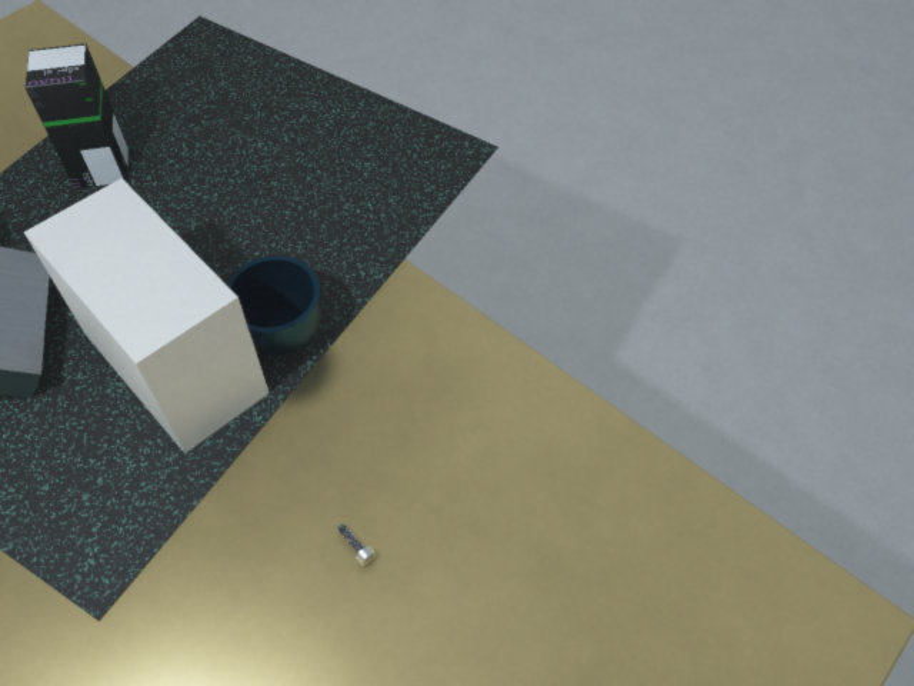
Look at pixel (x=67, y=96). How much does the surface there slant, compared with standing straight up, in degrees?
0
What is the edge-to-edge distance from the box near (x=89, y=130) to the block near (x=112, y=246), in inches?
4.6
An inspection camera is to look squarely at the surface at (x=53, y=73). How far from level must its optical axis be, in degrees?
90
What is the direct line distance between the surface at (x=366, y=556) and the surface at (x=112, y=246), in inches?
9.7
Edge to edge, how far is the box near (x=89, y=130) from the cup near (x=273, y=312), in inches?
6.8
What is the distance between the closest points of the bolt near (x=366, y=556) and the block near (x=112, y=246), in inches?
4.4
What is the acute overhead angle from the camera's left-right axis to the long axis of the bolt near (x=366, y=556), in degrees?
48
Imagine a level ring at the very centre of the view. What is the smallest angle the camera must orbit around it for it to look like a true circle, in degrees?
34
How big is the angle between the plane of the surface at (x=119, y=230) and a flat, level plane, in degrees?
0
